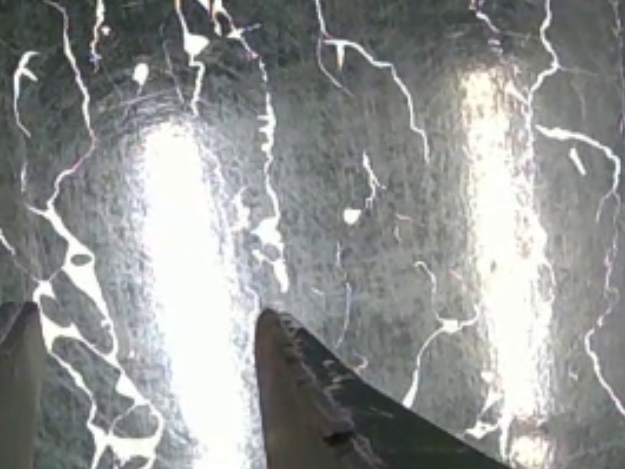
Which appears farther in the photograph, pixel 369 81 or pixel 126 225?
pixel 369 81

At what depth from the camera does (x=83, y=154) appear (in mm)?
300

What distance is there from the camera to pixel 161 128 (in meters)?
0.308

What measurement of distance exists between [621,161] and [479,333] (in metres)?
0.085

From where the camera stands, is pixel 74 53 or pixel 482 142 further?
pixel 482 142

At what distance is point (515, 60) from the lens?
349mm

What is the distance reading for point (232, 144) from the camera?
317 mm

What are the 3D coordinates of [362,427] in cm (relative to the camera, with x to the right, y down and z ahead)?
(0.5, 2.0, 9.8)

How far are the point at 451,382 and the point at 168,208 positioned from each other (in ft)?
0.417

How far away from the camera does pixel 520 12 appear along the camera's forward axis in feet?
1.138

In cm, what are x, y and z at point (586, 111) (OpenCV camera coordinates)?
(10.0, -4.6, 36.1)

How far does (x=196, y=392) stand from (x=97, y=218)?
72 mm

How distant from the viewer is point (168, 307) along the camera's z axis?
316 mm

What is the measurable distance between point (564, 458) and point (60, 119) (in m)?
0.234

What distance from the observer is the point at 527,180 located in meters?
0.356

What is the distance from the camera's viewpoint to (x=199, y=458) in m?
0.327

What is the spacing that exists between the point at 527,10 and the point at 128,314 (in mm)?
181

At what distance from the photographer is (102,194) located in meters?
0.304

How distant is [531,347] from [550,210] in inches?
2.06

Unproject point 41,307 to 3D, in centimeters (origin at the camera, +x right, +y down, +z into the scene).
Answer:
(-9.1, 2.5, 30.2)
